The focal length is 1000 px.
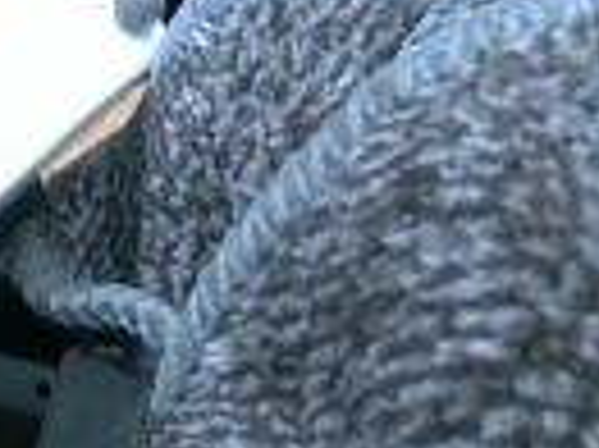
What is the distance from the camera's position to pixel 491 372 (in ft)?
0.221

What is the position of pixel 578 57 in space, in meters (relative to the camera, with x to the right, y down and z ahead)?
(0.020, -0.012, 0.075)

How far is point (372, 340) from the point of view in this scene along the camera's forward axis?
2.83 inches

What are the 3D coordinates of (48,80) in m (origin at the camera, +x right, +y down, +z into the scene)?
(-0.024, -0.013, 0.093)

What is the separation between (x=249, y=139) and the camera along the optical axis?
9.0cm

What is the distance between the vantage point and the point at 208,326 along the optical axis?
8.0 centimetres

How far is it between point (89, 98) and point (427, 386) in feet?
0.151

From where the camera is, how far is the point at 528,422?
2.60 inches

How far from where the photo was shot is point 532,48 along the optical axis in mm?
76

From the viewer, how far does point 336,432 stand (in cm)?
7.1

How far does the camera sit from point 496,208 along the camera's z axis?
71 mm

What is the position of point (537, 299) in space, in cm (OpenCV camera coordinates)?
(1.6, 0.5, 6.8)

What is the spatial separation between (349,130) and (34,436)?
8.1 cm

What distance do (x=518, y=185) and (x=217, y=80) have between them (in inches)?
1.23

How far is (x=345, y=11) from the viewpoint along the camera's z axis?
0.091 m
